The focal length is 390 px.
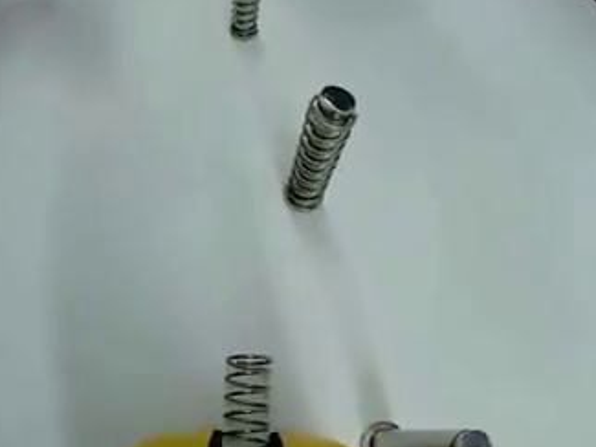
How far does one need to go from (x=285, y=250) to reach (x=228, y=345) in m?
0.04

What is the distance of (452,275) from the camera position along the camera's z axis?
0.532 feet

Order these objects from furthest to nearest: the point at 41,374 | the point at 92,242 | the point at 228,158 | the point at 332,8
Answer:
1. the point at 332,8
2. the point at 228,158
3. the point at 92,242
4. the point at 41,374

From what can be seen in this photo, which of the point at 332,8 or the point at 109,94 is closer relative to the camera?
the point at 109,94

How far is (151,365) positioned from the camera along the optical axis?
0.12 meters

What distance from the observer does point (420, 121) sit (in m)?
0.20

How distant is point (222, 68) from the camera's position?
0.20 metres

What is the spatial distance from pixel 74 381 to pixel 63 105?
0.14 meters

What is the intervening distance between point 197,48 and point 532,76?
0.892 ft

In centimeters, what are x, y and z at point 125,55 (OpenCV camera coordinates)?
(-9.4, -10.0, 19.3)

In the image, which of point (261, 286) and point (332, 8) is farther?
point (332, 8)

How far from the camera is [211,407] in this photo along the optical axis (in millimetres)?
119

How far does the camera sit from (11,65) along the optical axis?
180mm

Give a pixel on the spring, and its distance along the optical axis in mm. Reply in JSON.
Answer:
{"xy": [246, 431], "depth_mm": 116}

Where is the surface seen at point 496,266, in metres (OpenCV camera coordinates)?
(0.097, 0.018, 0.170)

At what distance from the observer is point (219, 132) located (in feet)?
0.57

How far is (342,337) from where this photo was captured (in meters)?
0.14

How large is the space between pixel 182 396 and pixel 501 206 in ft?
0.59
